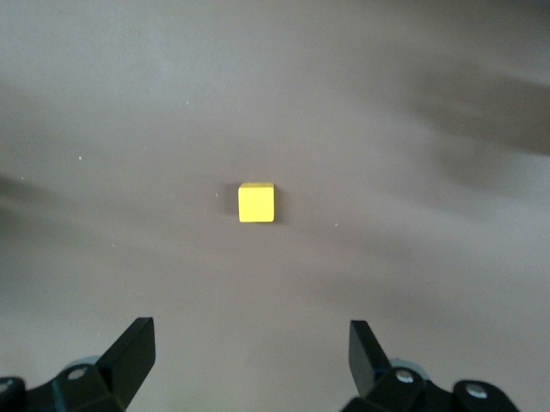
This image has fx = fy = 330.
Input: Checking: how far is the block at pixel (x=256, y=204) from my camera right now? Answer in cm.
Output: ~47.0 cm
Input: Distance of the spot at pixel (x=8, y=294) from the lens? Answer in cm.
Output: ~56.7 cm
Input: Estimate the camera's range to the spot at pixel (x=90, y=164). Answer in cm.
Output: ~51.3 cm
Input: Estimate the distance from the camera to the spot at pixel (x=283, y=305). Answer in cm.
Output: ~55.6 cm
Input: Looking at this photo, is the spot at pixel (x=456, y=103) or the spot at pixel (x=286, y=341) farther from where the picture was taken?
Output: The spot at pixel (x=286, y=341)
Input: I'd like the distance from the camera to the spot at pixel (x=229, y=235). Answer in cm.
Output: ~53.2 cm
